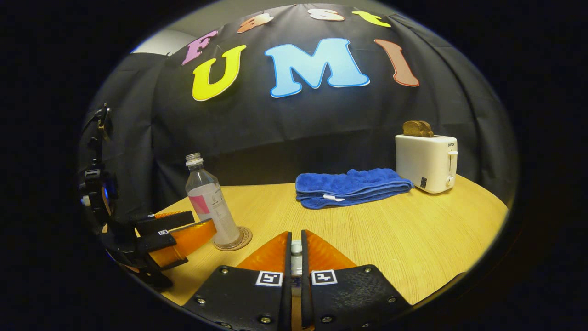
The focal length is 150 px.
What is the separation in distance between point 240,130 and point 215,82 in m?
0.339

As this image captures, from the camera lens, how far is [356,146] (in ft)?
1.665

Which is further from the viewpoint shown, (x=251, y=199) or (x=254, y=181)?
(x=254, y=181)

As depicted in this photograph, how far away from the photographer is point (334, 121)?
49.6 centimetres

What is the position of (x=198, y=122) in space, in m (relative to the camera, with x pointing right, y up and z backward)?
(-0.492, 0.273, -0.592)

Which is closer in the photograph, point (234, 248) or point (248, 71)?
point (234, 248)

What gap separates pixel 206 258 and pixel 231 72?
769 millimetres

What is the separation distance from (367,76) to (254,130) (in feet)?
1.722

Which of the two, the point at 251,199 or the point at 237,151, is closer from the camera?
the point at 251,199

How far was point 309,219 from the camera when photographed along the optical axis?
308mm

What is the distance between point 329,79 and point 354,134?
26.4cm

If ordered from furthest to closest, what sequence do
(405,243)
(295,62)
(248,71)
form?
(248,71)
(295,62)
(405,243)

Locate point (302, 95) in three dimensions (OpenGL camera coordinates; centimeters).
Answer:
(2.8, 31.7, -49.1)

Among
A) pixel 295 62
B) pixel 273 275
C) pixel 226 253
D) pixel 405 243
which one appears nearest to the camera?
pixel 273 275

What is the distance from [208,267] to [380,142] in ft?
2.123

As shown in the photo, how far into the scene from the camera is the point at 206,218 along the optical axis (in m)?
0.191

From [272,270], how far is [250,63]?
0.779 metres

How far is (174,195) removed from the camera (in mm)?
588

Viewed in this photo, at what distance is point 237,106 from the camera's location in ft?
1.799

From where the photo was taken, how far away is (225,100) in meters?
0.549

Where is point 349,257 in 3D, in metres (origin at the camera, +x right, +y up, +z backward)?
(0.082, -0.149, -0.173)

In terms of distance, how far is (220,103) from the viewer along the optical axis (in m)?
0.555

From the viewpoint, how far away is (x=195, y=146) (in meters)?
0.627
